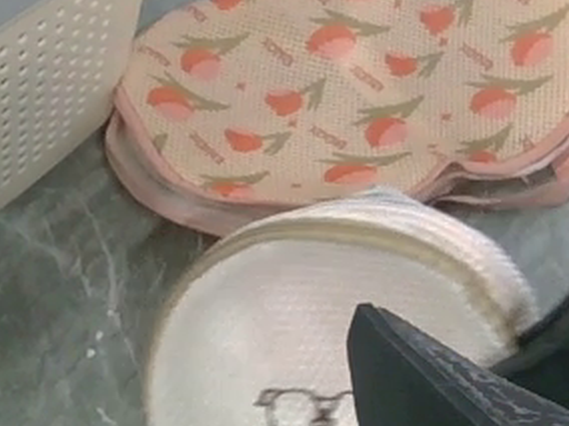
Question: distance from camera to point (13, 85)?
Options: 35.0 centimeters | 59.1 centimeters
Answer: 35.0 centimeters

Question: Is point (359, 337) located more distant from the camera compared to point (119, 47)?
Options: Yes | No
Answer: No

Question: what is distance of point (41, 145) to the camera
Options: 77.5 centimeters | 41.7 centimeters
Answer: 41.7 centimeters

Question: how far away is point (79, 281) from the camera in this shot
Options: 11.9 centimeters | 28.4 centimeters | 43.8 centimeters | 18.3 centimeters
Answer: 43.8 centimeters

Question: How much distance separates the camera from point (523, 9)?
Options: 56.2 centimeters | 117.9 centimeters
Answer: 56.2 centimeters

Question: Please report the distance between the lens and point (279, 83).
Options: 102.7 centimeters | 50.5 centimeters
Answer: 50.5 centimeters

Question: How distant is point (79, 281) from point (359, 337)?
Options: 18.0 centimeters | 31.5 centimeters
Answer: 31.5 centimeters

